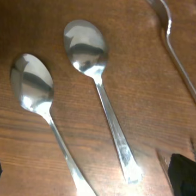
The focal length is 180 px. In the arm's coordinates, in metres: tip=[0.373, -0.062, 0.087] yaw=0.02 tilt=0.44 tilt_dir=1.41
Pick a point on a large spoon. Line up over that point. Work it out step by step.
Large spoon: at (32, 81)
Going straight down, the gripper lands at: (75, 130)
Offset right in the image ≈ -0.045 m
Offset up in the image ≈ 0.052 m
Image right, in the arm's axes = (cos(yaw), sin(yaw)) = (cos(0.02), sin(0.02)) = (1.000, 0.020)
Image up, in the arm's axes = (-sin(yaw), cos(yaw)) = (-0.020, 1.000)
Move = offset right * image right + offset up * image up = -0.045 * (1.000, 0.020) + 0.052 * (-0.020, 1.000) = (-0.046, 0.051) m
Goal = tip + move = (0.373, -0.062) + (-0.046, 0.051) = (0.327, -0.011) m
Distance to move = sqrt((-0.046)^2 + 0.051^2) = 0.069 m
Lined up already (within 0.02 m)? 0.069 >= 0.02, so no
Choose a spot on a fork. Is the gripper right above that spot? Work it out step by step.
Fork: at (182, 71)
Going straight down, the gripper lands at: (75, 130)
Offset right in the image ≈ 0.119 m
Offset up in the image ≈ 0.067 m
Image right, in the arm's axes = (cos(yaw), sin(yaw)) = (cos(0.02), sin(0.02)) = (1.000, 0.020)
Image up, in the arm's axes = (-sin(yaw), cos(yaw)) = (-0.020, 1.000)
Move = offset right * image right + offset up * image up = 0.119 * (1.000, 0.020) + 0.067 * (-0.020, 1.000) = (0.118, 0.069) m
Goal = tip + move = (0.373, -0.062) + (0.118, 0.069) = (0.491, 0.007) m
Distance to move = sqrt(0.118^2 + 0.069^2) = 0.137 m
Lined up (within 0.02 m)? 0.137 >= 0.02, so no
